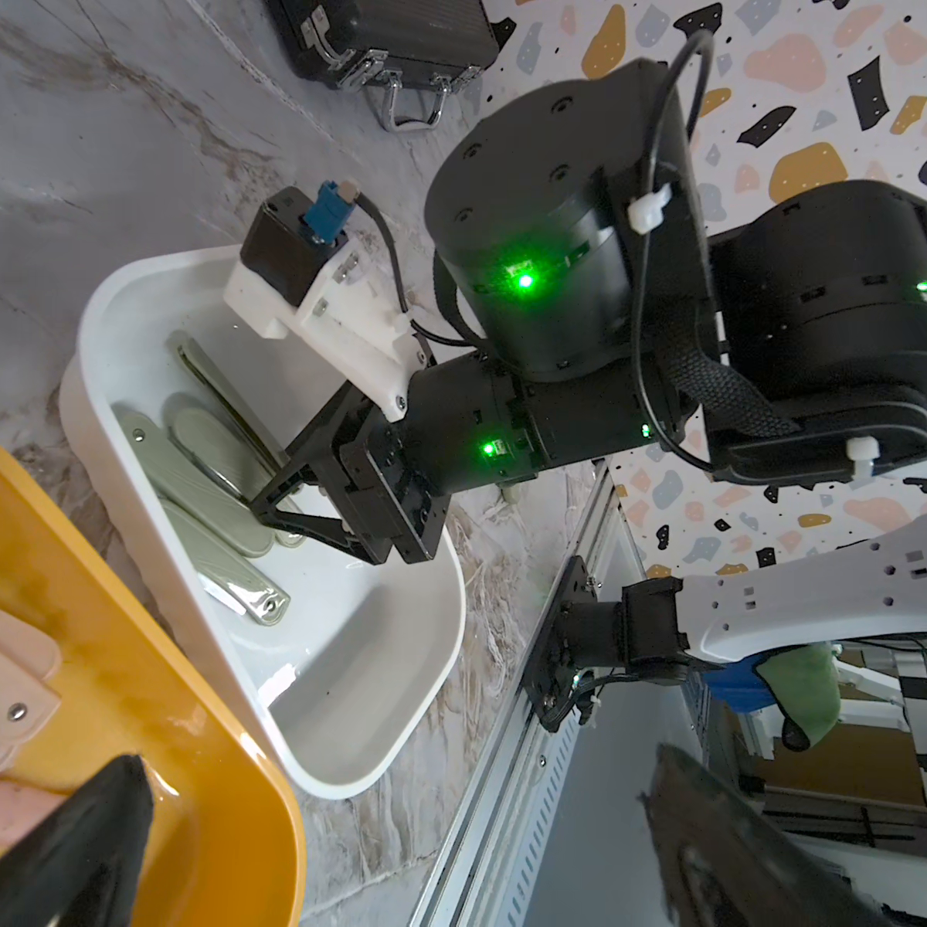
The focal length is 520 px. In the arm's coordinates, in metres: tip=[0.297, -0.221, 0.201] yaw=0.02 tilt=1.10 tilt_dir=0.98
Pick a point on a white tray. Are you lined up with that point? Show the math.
White tray: at (327, 680)
Going straight down, the gripper lands at: (59, 727)
Offset right in the picture: about 0.140 m
Offset up in the picture: about 0.016 m
Picture right, in the arm's axes = (cos(yaw), sin(yaw)) = (cos(0.02), sin(0.02)) = (1.000, 0.020)
Picture up, in the arm's axes = (-sin(yaw), cos(yaw)) = (-0.020, 1.000)
Move = offset right * picture right + offset up * picture up = 0.140 * (1.000, 0.020) + 0.016 * (-0.020, 1.000) = (0.140, 0.019) m
Goal = tip + move = (0.297, -0.221) + (0.140, 0.019) = (0.437, -0.202) m
Length of the move = sqrt(0.140^2 + 0.019^2) = 0.141 m
Lined up (within 0.02 m)? 0.141 >= 0.02, so no
